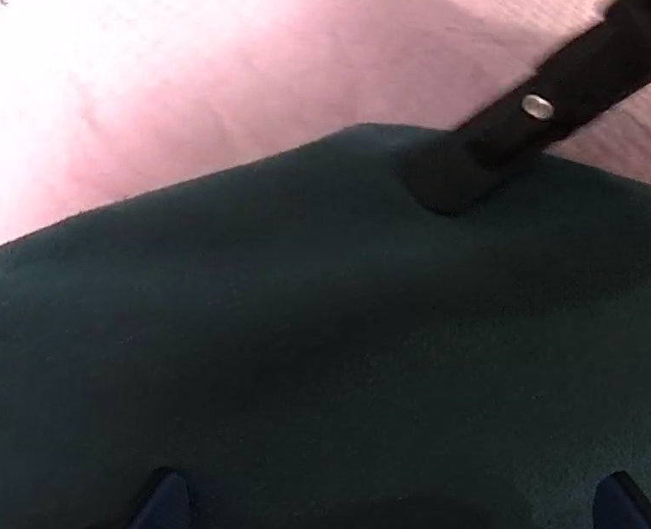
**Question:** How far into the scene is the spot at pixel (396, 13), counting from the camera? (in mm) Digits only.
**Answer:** 201

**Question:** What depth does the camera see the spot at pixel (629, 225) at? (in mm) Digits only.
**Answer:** 132

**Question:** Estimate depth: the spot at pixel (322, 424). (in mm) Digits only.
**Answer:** 109

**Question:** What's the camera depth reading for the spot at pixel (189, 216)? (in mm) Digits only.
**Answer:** 130

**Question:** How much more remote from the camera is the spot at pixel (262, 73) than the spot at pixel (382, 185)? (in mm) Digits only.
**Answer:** 42

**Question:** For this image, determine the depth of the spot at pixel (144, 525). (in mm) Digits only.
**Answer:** 85

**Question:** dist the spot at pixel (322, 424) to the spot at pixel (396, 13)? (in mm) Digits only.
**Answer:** 169

